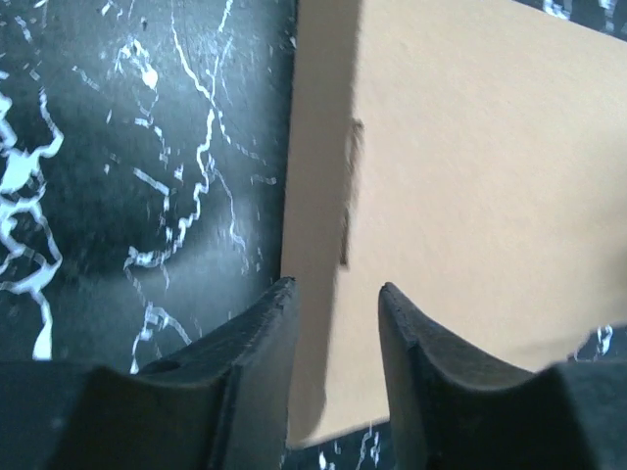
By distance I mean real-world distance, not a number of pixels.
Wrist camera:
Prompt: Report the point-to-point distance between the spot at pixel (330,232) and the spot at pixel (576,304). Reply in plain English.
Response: The distance of the spot at pixel (330,232) from the spot at pixel (576,304) is about 18.7 cm.

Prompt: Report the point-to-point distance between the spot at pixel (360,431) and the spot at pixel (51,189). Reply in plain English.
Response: The distance of the spot at pixel (360,431) from the spot at pixel (51,189) is about 23.8 cm.

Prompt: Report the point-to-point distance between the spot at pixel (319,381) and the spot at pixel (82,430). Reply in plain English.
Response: The distance of the spot at pixel (319,381) from the spot at pixel (82,430) is about 16.4 cm.

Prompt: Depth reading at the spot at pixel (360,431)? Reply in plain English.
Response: The camera sees the spot at pixel (360,431) at a depth of 29.2 cm.

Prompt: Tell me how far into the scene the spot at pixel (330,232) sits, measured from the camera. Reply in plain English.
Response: The image puts the spot at pixel (330,232) at a depth of 18.1 cm.

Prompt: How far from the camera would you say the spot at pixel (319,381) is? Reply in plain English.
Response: The spot at pixel (319,381) has a depth from the camera of 19.0 cm.

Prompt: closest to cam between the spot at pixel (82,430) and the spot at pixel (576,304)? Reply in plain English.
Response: Of the spot at pixel (82,430) and the spot at pixel (576,304), the shallower in depth is the spot at pixel (82,430).

